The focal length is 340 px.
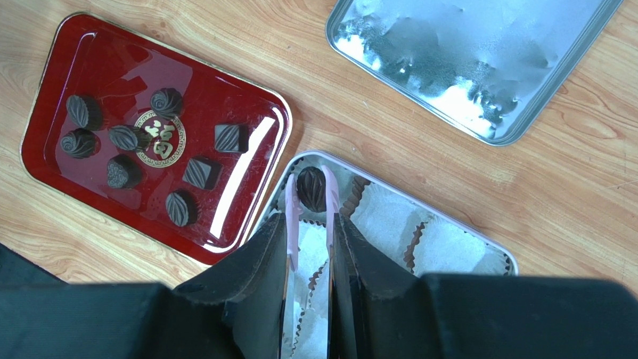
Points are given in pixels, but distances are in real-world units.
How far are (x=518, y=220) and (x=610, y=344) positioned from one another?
0.299 m

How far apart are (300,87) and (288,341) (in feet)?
0.723

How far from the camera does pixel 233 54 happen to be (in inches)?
12.21

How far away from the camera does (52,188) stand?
317mm

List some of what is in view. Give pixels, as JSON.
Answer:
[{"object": "round chocolate", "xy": [312, 188]}]

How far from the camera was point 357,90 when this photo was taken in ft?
0.986

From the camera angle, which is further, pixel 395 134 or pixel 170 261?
pixel 170 261

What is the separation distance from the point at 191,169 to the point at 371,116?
0.542ft

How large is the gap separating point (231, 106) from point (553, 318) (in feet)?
1.007

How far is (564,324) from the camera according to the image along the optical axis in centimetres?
3.2

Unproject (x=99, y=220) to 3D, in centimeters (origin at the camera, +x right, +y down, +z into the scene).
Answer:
(-22.1, 4.1, 33.6)

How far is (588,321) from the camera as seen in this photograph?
3.2 centimetres

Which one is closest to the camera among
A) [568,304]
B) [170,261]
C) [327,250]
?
[568,304]

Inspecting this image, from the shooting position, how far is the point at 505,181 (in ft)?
0.957

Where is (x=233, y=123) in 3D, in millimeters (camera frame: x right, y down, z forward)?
(-78, -51, 311)

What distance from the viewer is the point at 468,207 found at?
296 mm

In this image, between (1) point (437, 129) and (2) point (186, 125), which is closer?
(1) point (437, 129)

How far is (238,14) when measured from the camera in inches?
12.10
